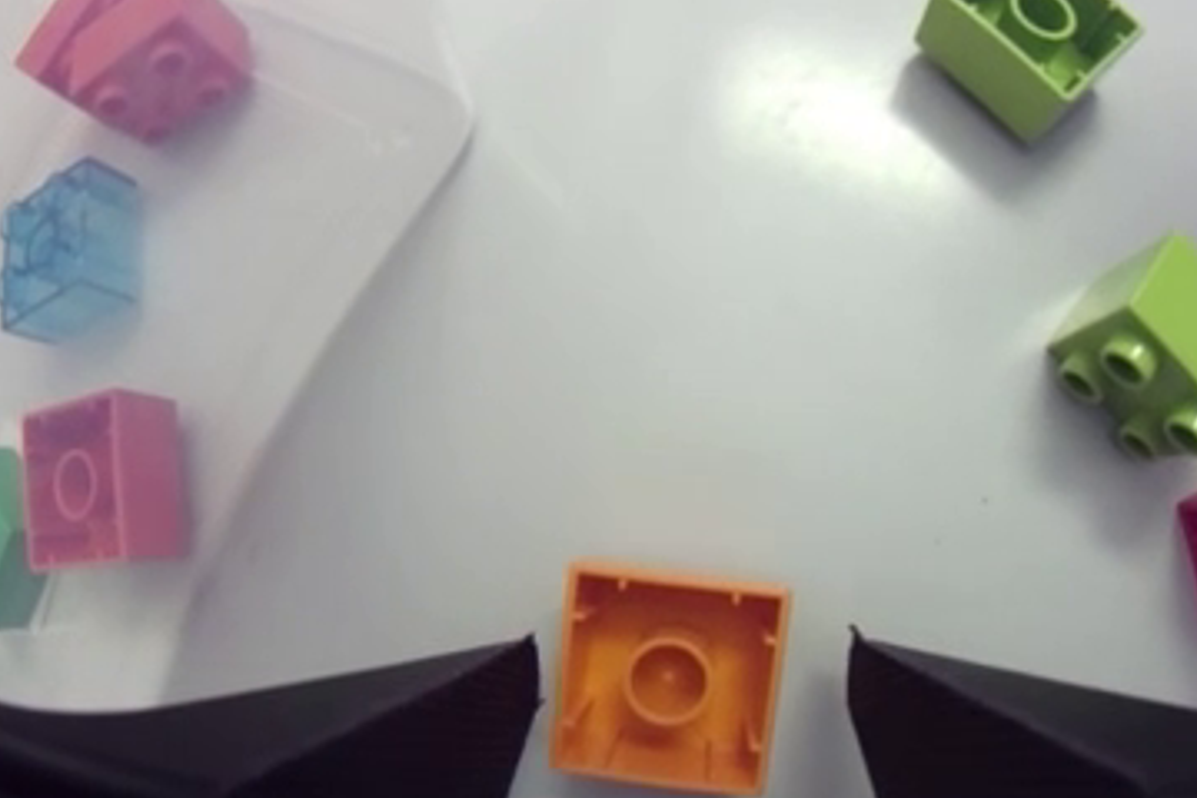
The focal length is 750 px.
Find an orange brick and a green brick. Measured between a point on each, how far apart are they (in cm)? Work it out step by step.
Orange brick: pixel (673, 636), depth ~ 10.7 cm
Green brick: pixel (1029, 31), depth ~ 11.0 cm
Gap in the image plane ~ 12.1 cm
Depth gap = 11.0 - 10.7 = 0.3 cm
Distance = sqrt(gap in the image plane**2 + depth gap**2) = sqrt(12.1**2 + 0.3**2) = 12.1 cm
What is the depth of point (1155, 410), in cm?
10.8
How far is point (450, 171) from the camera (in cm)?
13.3
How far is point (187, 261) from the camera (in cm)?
13.3
